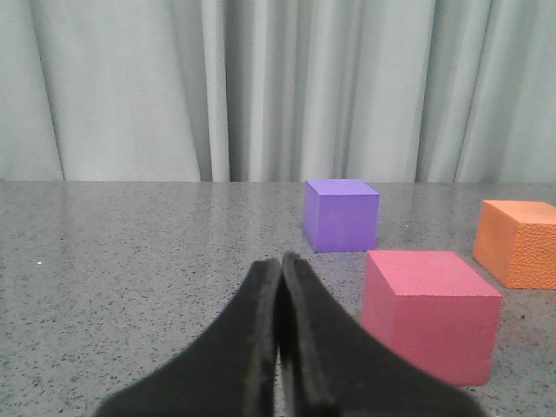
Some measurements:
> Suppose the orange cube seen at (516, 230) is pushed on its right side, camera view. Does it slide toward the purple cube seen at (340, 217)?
yes
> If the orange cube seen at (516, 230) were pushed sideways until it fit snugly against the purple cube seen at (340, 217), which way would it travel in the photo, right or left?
left
